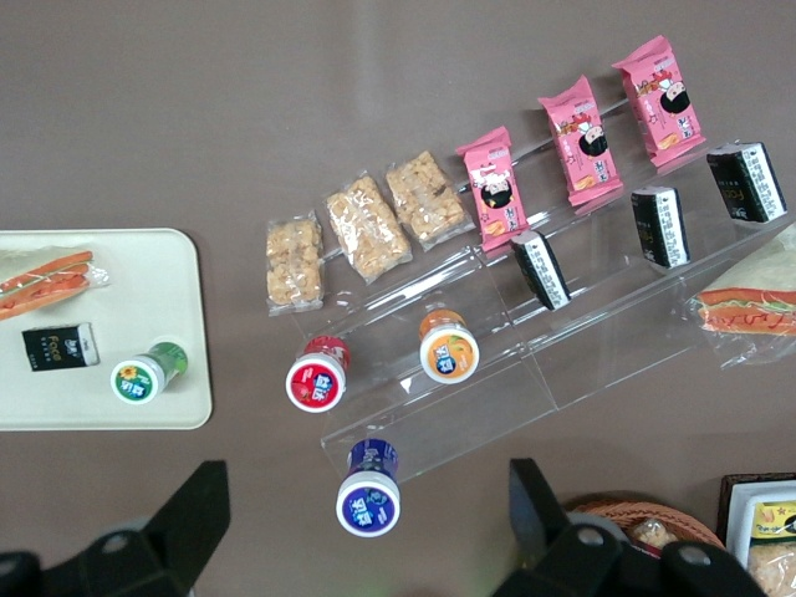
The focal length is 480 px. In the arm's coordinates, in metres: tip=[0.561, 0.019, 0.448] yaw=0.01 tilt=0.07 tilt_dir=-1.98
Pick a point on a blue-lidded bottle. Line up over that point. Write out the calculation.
Blue-lidded bottle: pixel (370, 489)
Where the gripper would land: (407, 273)
Offset right in the picture ≈ -0.029 m
Offset up in the picture ≈ -0.153 m
Picture right, in the arm's axes = (cos(yaw), sin(yaw)) = (cos(0.01), sin(0.01)) = (1.000, 0.010)
Picture up, in the arm's axes = (-sin(yaw), cos(yaw)) = (-0.010, 1.000)
Move = offset right * picture right + offset up * picture up = -0.029 * (1.000, 0.010) + (-0.153) * (-0.010, 1.000) = (-0.027, -0.153) m
New position = tip + move = (0.561, 0.019) + (-0.027, -0.153) = (0.534, -0.134) m
Length of the move = sqrt((-0.027)^2 + (-0.153)^2) = 0.155 m
Lined up before moving (within 0.02 m)? 0.155 >= 0.02, so no
